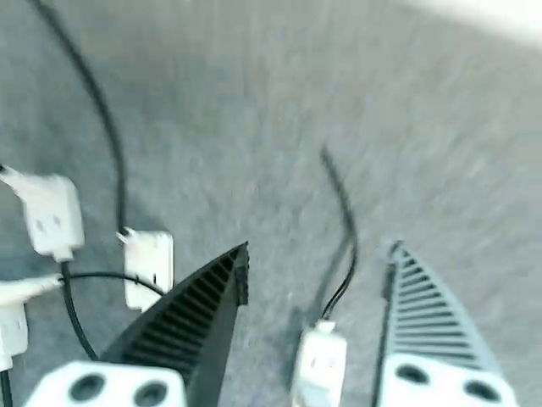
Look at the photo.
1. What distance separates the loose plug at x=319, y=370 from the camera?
0.282 metres.
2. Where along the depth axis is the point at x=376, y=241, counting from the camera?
0.301 metres.
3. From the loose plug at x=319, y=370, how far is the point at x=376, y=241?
0.106 metres.
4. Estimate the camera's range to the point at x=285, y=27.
0.377 metres.
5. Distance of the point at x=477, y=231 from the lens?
0.279 metres.
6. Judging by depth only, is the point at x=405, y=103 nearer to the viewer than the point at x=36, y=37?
Yes.
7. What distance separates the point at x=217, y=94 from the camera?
0.385 metres.
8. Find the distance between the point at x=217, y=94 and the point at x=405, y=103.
0.180 metres.
